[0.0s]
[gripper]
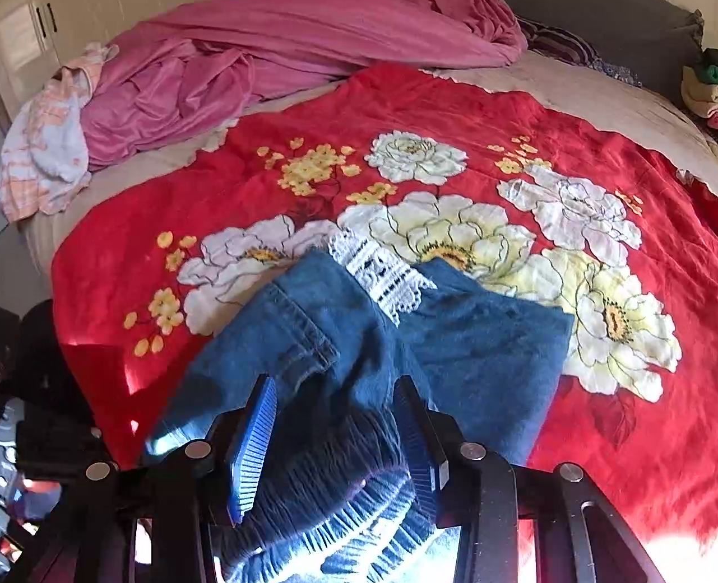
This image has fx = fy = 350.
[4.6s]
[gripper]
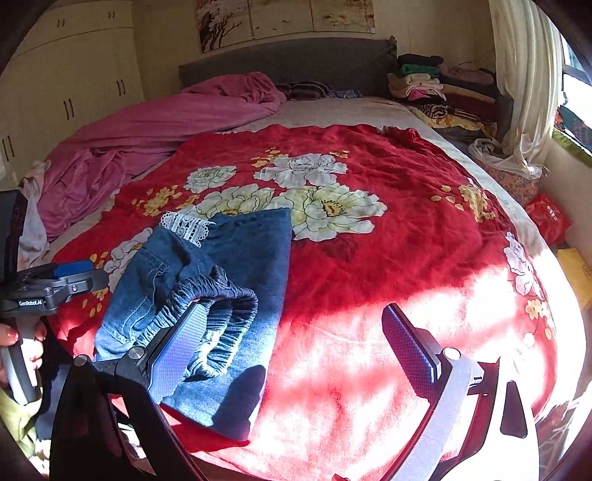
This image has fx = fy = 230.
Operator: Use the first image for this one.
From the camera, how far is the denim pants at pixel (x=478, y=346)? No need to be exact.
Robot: 18 cm.
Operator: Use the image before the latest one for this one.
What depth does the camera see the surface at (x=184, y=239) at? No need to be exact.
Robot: 30 cm.
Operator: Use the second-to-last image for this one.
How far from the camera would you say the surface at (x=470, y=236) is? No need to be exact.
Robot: 28 cm.
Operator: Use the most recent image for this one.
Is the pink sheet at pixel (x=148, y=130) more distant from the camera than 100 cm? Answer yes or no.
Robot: No.
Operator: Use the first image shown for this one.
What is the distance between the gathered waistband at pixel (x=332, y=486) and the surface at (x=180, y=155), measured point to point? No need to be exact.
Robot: 54 cm.
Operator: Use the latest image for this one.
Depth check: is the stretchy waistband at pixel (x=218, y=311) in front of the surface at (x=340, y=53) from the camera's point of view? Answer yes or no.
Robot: Yes.
